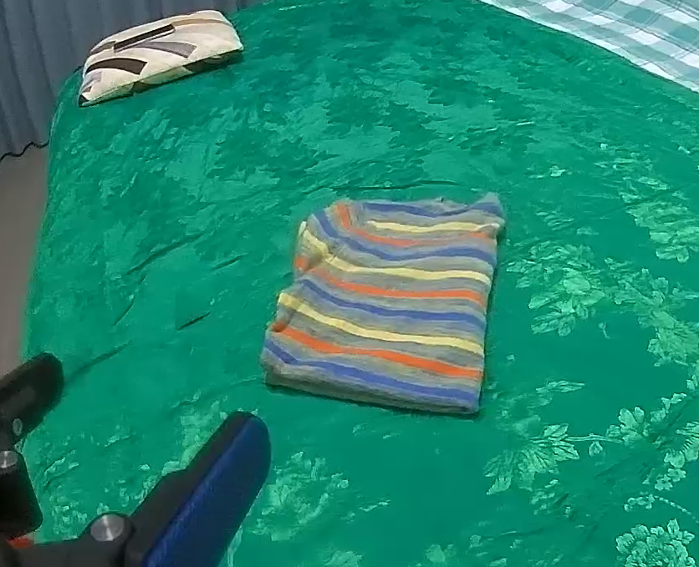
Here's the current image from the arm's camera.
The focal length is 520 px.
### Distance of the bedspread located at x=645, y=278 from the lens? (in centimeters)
46.1 cm

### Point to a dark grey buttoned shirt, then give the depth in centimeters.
dark grey buttoned shirt not visible

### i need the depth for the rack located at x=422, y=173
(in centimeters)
not in view

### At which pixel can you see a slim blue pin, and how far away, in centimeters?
no slim blue pin in this image

